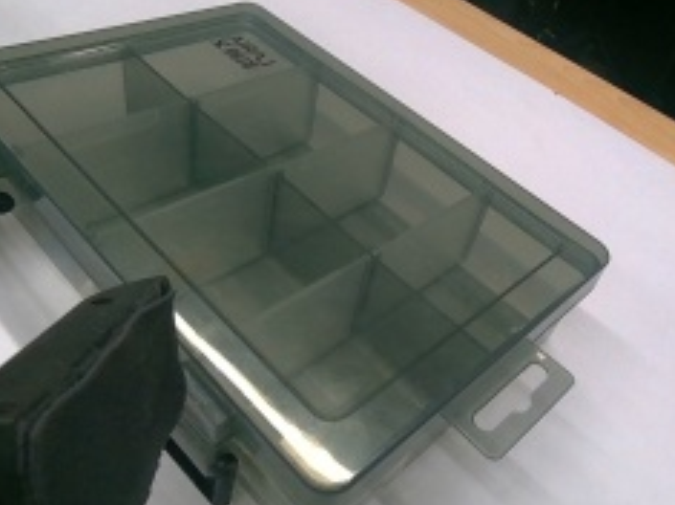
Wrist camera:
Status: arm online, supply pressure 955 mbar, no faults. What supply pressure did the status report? The reported supply pressure is 955 mbar.
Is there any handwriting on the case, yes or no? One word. Yes.
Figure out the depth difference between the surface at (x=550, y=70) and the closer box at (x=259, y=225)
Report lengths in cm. approx. 22.5 cm
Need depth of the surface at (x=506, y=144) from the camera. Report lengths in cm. approx. 32.8 cm
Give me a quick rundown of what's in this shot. A translucent grey-green compartment case sits on a white surface with a wooden edge, with a dark gripper part at the lower left.
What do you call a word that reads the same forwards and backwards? A palindrome.
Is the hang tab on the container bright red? No, it's translucent grey-green.
